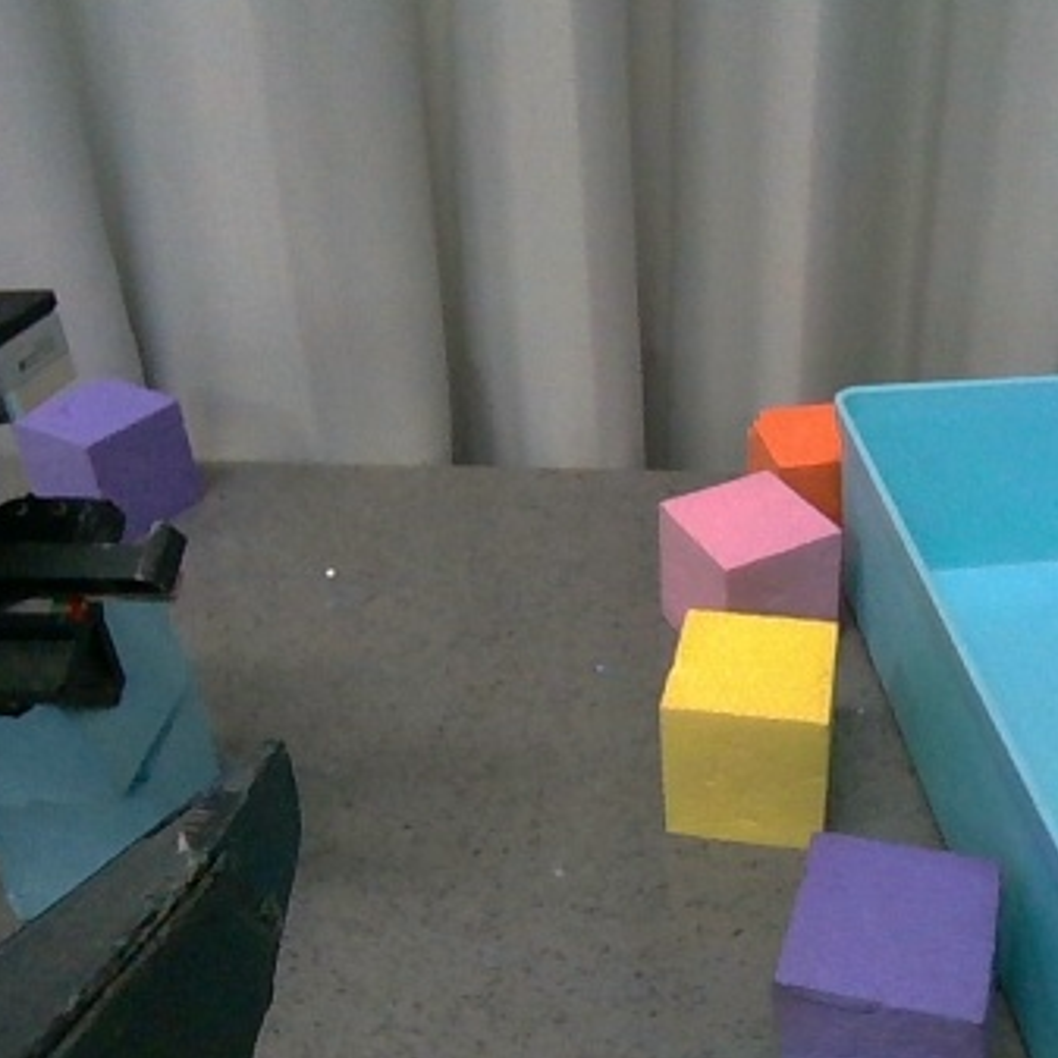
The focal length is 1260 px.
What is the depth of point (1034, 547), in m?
0.62
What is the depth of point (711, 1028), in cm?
39.9
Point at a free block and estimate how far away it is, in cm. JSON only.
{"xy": [886, 959], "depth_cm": 34.5}
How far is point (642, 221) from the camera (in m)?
0.68
